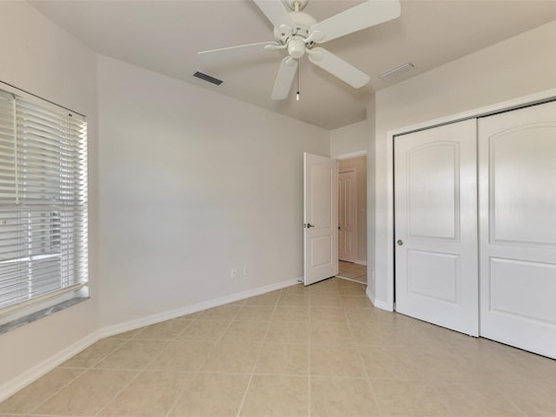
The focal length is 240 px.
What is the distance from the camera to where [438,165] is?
2.40 m

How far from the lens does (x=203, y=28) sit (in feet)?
6.32

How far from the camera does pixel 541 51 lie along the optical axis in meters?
1.80

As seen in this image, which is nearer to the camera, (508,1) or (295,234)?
(508,1)

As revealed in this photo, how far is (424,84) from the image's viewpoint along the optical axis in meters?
2.47

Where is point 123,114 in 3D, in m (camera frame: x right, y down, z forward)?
(-1.52, -0.93, 2.45)

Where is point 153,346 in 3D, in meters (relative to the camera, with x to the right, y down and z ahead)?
(-1.10, 1.23, 2.18)

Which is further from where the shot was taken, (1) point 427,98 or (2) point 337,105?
(2) point 337,105

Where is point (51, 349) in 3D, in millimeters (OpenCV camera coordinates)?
(-1722, 1079, 1921)

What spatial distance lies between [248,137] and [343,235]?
362 cm

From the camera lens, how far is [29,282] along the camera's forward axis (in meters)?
1.82

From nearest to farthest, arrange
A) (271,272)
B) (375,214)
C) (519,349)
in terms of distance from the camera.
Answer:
(519,349)
(375,214)
(271,272)

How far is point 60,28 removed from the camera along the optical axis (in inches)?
79.1

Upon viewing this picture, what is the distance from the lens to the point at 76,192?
2176 mm

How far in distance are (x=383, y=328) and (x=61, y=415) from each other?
2516 millimetres

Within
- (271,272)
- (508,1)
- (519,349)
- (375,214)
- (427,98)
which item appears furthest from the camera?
(271,272)

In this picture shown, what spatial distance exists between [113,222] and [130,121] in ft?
3.33

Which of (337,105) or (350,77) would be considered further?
(337,105)

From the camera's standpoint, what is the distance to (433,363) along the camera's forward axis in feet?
5.91

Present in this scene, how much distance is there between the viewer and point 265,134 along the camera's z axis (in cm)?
350

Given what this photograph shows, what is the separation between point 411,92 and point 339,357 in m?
2.77

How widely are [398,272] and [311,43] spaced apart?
2.48 m

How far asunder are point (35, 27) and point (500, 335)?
450 cm
